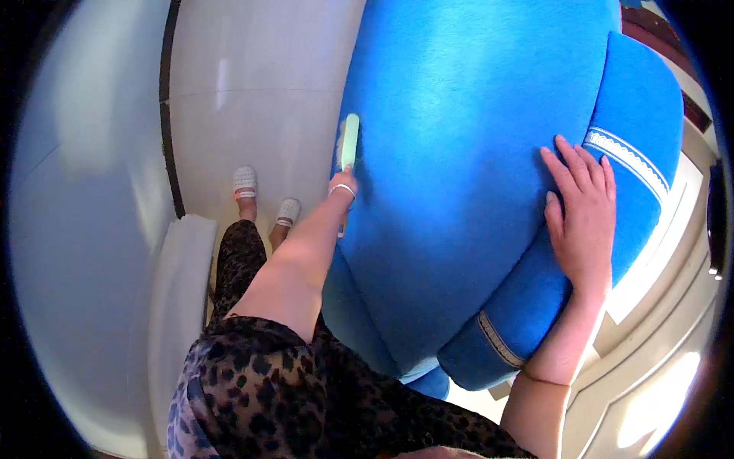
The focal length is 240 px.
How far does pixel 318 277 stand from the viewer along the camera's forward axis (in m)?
0.32

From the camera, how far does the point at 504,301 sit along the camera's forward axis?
29.8cm

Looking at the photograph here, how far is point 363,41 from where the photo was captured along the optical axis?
0.58 metres

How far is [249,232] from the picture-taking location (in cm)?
68.3

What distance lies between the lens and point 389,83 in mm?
501

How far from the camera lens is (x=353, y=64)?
644 mm

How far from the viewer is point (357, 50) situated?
2.017 feet

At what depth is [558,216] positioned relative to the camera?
0.611 feet

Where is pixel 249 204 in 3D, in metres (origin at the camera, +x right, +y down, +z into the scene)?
(-0.463, -0.049, 0.842)

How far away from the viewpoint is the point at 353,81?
658 mm

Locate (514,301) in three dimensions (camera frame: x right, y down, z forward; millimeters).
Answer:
(216, 124, 280)

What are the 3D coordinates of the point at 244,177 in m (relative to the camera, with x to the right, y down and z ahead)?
(-0.471, -0.152, 0.805)
